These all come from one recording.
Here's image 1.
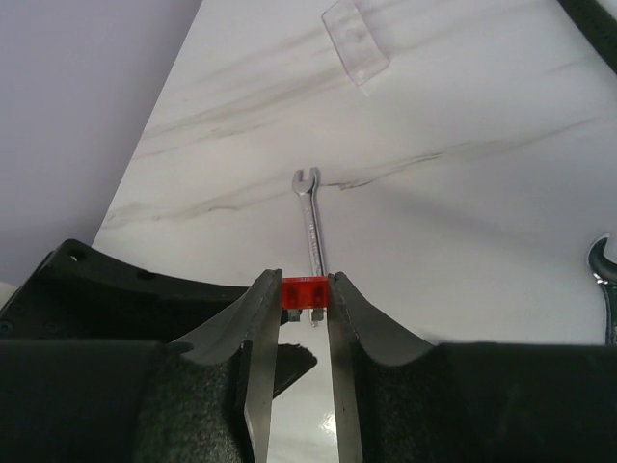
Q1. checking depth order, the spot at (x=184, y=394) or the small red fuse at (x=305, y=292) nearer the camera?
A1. the spot at (x=184, y=394)

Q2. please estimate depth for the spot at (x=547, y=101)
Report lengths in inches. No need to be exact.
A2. 11 inches

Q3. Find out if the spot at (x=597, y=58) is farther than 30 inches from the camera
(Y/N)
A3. N

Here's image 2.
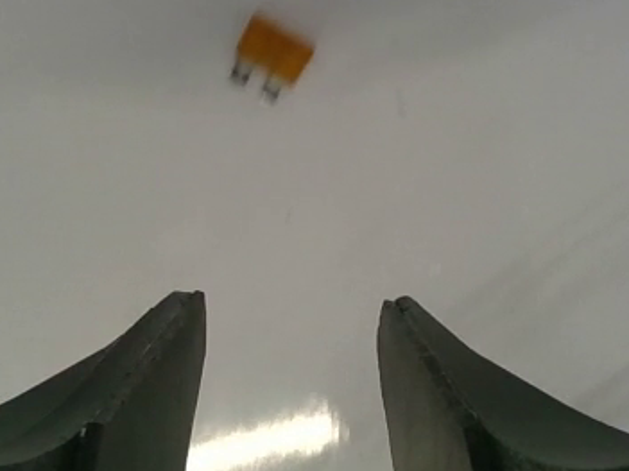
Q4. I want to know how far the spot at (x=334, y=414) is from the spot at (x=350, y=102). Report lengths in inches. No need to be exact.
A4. 4 inches

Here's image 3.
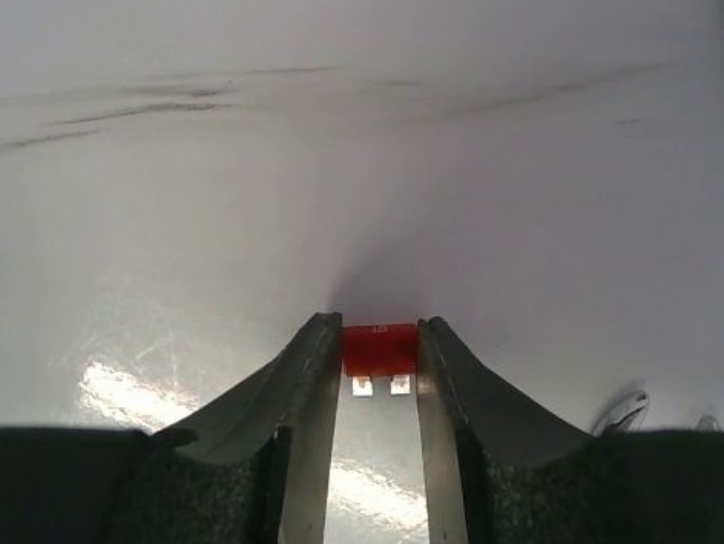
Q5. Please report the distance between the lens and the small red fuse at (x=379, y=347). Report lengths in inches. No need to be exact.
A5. 6 inches

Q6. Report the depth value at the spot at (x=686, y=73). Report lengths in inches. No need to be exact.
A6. 5 inches

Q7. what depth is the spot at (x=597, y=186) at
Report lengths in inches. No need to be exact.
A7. 6 inches

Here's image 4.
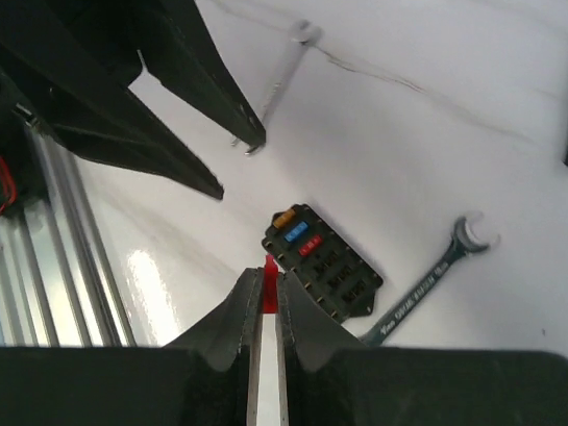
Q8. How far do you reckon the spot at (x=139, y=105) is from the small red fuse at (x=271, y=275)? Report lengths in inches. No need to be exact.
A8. 3 inches

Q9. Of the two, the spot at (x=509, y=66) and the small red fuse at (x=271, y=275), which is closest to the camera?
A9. the small red fuse at (x=271, y=275)

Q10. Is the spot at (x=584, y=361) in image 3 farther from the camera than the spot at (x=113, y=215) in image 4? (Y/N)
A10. N

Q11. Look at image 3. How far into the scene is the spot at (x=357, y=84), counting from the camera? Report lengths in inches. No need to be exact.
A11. 5 inches

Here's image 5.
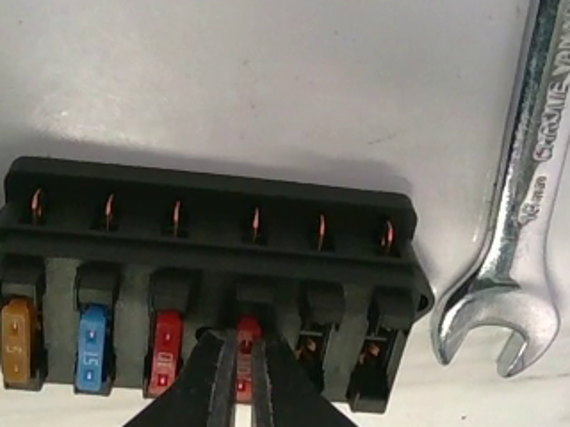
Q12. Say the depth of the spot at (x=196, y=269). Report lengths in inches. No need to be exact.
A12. 6 inches

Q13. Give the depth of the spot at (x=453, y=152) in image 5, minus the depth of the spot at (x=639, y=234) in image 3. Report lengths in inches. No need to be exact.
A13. 1 inch

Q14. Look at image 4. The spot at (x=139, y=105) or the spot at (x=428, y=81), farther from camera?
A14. the spot at (x=428, y=81)

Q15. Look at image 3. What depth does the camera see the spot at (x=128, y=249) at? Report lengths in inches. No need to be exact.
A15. 6 inches

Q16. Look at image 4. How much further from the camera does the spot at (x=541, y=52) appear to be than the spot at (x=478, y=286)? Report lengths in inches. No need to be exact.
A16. 2 inches

